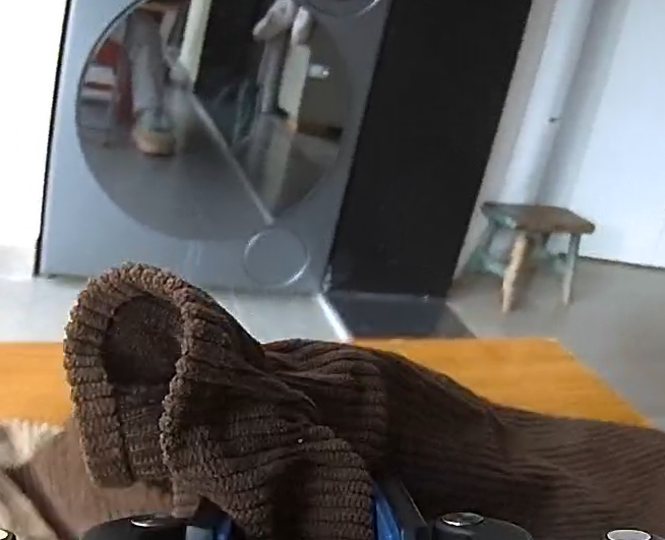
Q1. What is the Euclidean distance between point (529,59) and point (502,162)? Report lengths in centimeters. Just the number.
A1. 27

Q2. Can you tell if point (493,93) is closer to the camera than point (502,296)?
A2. yes

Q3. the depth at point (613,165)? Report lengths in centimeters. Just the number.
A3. 221

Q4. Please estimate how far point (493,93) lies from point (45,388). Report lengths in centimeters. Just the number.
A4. 143

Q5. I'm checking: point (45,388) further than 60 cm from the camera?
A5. no

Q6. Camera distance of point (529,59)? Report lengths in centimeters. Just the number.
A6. 179

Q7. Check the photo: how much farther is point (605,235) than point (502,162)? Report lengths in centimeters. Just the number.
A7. 42

